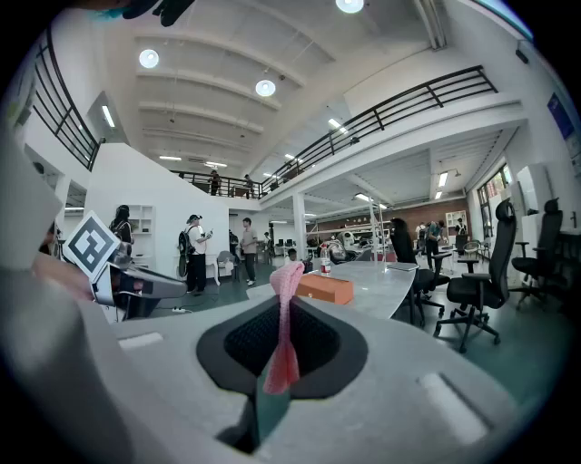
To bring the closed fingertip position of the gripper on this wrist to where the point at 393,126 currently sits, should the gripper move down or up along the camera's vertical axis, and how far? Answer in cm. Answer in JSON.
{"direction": "up", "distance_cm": 187.1}

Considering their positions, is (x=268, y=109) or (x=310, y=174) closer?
(x=310, y=174)

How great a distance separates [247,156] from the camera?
19.280ft

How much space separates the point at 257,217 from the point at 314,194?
256.5 cm

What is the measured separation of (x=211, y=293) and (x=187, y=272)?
0.688 metres

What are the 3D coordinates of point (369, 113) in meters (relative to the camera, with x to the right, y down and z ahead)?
(1.834, -2.533, 2.235)

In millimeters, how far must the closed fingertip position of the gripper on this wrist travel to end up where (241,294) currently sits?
2696

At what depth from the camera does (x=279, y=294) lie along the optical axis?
98mm

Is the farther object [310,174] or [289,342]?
[310,174]

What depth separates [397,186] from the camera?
139.14 inches

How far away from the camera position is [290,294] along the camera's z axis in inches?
3.82

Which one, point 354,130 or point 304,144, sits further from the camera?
point 304,144

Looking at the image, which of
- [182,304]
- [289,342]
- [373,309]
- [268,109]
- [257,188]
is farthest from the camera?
[257,188]

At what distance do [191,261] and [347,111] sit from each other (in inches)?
209.41

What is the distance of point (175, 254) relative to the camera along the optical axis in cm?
255.8

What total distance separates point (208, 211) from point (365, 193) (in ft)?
15.853

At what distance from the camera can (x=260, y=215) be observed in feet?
19.016

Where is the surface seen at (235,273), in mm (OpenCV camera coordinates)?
(-1340, 1188, 3346)

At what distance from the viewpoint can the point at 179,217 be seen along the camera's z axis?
2779mm

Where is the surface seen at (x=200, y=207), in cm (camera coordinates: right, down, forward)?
(-224.6, -53.3, 318.3)

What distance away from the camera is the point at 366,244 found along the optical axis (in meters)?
2.479

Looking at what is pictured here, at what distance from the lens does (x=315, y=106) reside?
9.591 ft

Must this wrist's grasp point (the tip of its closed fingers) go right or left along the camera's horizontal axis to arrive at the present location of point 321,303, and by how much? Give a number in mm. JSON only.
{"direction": "right", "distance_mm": 32}

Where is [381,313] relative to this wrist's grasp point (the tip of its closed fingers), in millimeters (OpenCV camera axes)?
(331, 241, 264)

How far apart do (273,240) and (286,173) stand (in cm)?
266.4

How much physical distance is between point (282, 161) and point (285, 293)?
5348 mm

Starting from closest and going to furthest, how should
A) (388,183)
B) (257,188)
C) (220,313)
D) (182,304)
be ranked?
(220,313) < (182,304) < (388,183) < (257,188)
